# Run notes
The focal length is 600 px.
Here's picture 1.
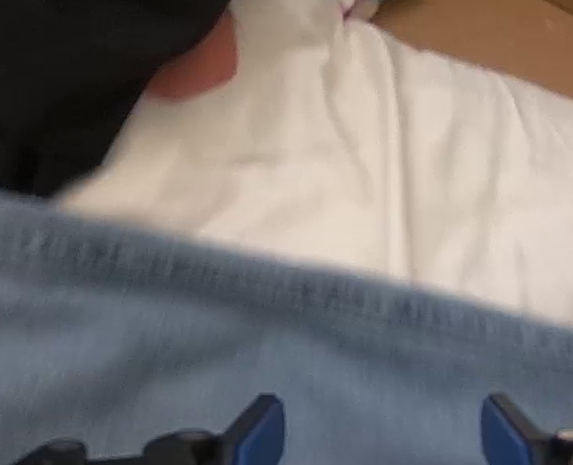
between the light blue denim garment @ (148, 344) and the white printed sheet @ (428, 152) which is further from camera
the white printed sheet
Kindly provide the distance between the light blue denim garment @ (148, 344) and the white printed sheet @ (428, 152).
151 millimetres
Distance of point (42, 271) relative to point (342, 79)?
161 millimetres
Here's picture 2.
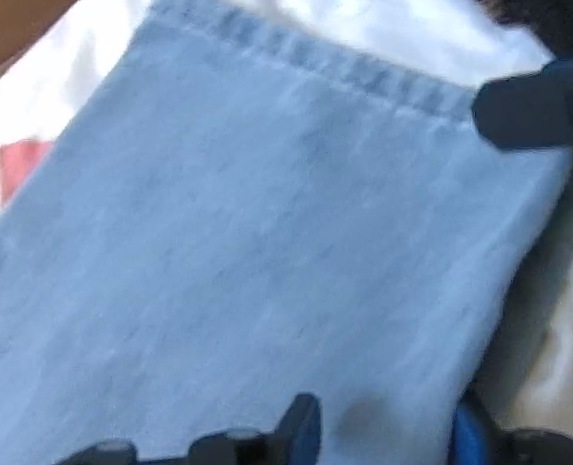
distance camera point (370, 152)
227 millimetres
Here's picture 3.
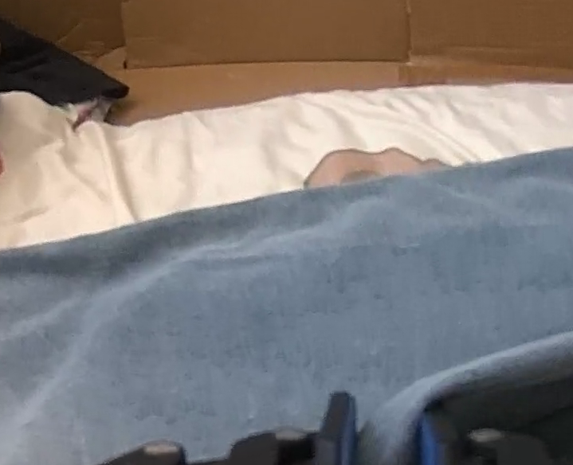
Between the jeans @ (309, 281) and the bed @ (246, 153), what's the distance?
137 millimetres
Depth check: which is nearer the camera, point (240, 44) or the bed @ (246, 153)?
the bed @ (246, 153)
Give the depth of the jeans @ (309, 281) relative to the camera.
273 millimetres
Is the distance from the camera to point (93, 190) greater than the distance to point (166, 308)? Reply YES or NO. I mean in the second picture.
YES
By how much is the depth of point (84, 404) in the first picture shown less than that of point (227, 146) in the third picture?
210 millimetres
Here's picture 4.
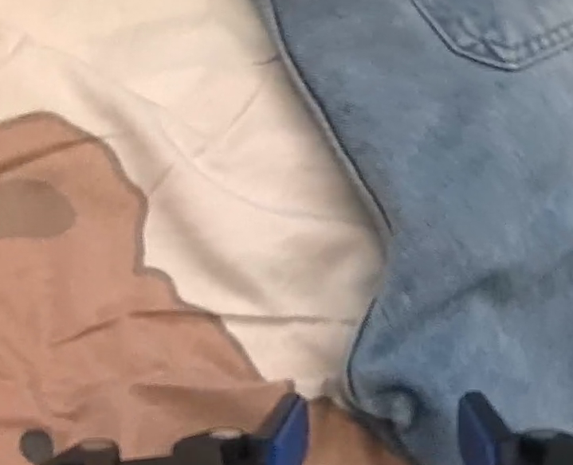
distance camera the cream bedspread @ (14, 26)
193 millimetres
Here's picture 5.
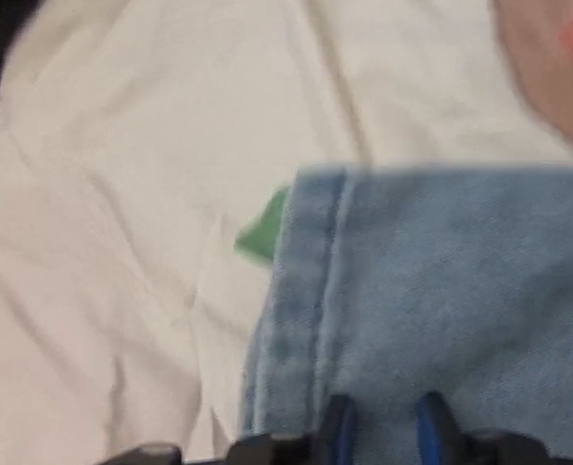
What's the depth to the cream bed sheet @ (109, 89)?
266 millimetres
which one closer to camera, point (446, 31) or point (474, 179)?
point (474, 179)
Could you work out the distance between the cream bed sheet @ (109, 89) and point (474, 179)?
177 millimetres
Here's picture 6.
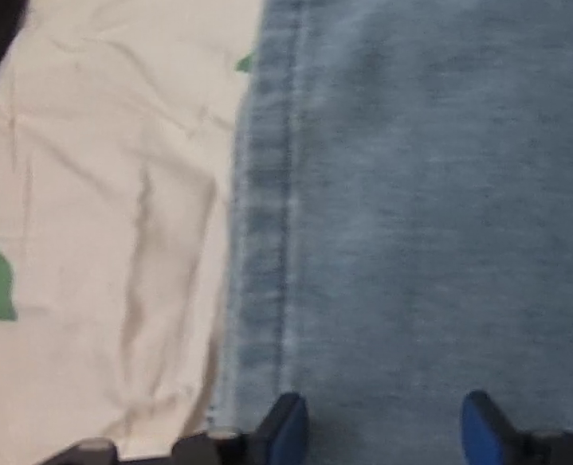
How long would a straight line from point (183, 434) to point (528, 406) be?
132 millimetres
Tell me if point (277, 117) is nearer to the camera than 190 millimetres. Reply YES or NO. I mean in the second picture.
NO
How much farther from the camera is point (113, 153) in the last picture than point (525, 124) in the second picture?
151 millimetres
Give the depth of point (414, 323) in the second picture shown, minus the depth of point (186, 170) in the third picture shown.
-190 millimetres
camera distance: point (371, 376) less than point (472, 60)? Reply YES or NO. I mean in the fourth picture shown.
YES
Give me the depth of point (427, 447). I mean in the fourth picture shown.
182 millimetres
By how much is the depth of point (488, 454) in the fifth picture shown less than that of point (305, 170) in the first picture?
147 millimetres
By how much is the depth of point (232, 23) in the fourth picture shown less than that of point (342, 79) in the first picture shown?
53 millimetres
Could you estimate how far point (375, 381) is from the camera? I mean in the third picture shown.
229 millimetres
